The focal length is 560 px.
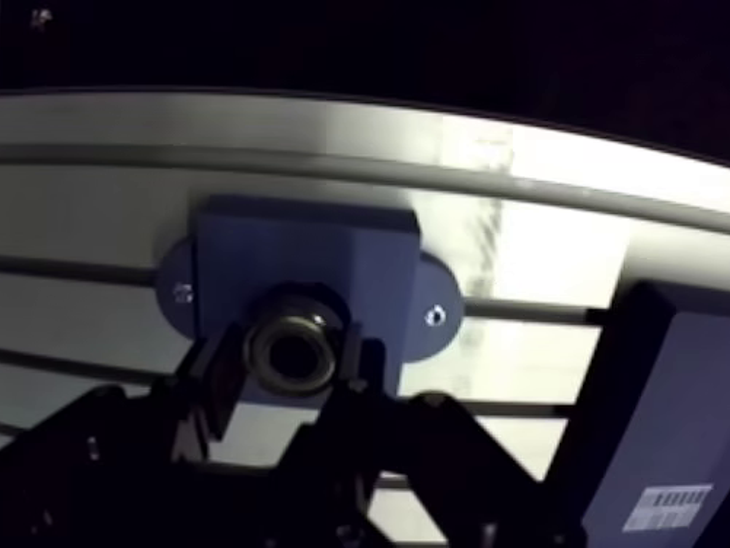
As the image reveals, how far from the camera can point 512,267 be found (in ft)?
0.69

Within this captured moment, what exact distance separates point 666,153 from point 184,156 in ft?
0.61

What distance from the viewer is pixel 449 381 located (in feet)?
0.76

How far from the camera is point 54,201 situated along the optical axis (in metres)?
0.20

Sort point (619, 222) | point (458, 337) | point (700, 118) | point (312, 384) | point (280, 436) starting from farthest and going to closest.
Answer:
point (700, 118) → point (280, 436) → point (458, 337) → point (619, 222) → point (312, 384)

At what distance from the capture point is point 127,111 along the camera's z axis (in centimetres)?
18.7

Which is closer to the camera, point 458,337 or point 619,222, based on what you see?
point 619,222

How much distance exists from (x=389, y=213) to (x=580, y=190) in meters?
0.08

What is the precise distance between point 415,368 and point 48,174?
17.2 cm

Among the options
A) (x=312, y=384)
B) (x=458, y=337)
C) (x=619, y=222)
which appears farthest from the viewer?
(x=458, y=337)

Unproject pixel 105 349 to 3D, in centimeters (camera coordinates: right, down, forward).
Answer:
(-11.6, 3.3, 22.8)

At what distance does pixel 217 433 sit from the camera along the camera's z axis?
14.7cm

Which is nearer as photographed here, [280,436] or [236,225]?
[236,225]

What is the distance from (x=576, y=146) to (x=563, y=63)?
2.935 feet

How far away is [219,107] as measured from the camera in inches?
7.37

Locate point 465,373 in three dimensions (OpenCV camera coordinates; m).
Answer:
(0.042, 0.042, 0.231)

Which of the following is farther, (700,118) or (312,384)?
(700,118)

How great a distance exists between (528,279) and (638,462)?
12.5 cm

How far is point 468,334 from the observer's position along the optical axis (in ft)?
0.73

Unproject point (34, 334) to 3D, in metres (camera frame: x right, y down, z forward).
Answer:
(-0.154, 0.027, 0.226)

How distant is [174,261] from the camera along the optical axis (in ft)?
0.66

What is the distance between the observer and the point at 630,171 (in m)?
0.20
